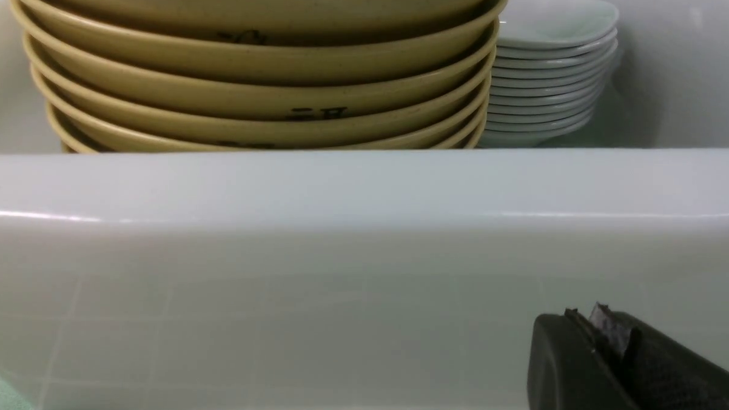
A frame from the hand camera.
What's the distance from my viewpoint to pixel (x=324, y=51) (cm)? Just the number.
17.0
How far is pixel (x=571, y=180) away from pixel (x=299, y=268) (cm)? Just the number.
7.1
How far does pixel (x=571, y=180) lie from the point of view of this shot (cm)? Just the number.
13.2
